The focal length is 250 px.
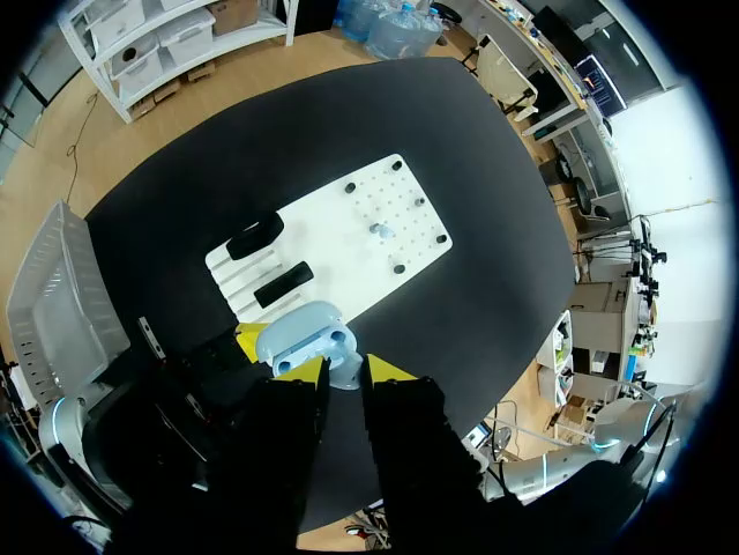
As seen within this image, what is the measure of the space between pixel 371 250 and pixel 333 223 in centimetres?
5.7

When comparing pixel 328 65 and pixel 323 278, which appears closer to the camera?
pixel 323 278

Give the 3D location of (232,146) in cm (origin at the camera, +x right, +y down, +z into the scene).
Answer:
(-16.3, -16.6, 26.7)

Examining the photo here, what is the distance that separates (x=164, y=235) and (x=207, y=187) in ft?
0.272

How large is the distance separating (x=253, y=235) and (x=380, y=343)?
20.2 centimetres

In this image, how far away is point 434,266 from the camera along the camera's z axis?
0.330m

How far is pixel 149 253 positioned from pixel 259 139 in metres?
0.211

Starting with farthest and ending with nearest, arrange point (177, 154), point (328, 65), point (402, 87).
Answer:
1. point (328, 65)
2. point (402, 87)
3. point (177, 154)

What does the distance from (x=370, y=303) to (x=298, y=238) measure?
0.116 meters

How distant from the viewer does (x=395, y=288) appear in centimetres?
30.7

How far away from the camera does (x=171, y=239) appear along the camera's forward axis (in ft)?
0.791

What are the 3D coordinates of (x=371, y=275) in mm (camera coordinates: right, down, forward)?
(20, 7, 300)

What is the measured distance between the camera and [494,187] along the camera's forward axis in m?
0.378

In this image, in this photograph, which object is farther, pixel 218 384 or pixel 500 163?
pixel 500 163

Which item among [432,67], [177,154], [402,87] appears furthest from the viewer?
[432,67]

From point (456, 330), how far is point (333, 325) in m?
0.282

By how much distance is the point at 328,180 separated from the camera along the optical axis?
0.298m

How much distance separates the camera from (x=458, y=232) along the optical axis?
0.346 m

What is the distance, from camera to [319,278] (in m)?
0.283

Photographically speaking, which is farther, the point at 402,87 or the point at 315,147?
the point at 402,87

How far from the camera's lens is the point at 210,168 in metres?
0.259

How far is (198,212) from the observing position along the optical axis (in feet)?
0.829

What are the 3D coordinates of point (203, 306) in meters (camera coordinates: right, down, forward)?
(-0.179, 0.044, 0.249)
